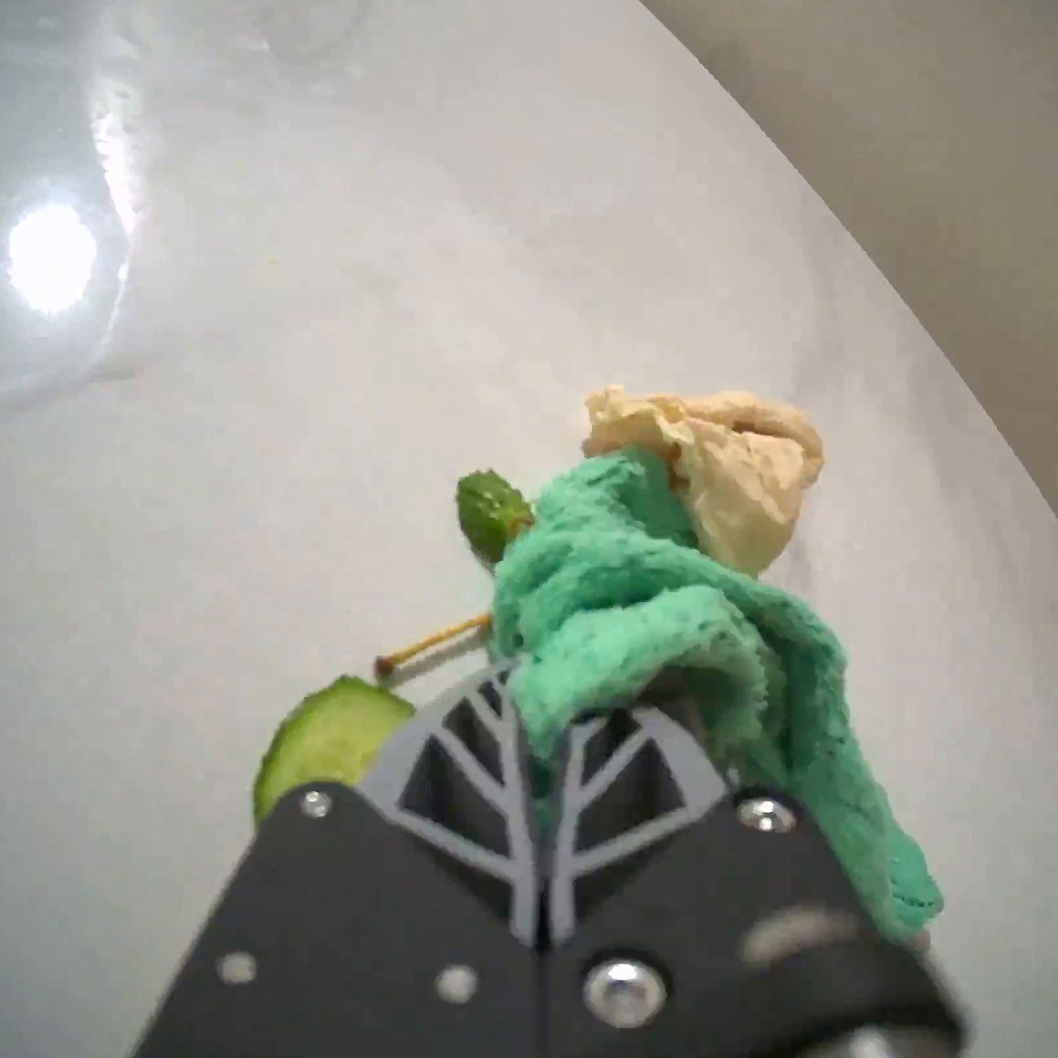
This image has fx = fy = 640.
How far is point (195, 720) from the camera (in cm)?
8.6
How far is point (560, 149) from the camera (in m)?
0.289
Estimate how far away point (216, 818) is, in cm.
8.1
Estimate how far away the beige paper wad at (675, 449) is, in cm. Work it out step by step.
Physical span ≈ 5.9 cm
Endpoints: (585, 409), (803, 506)
Span in the image = √((803 − 585)² + (506 − 409)²) = 239 px
Depth = focal length × physical span / span in the image = 640 × 5.9 / 239 = 15.8 cm
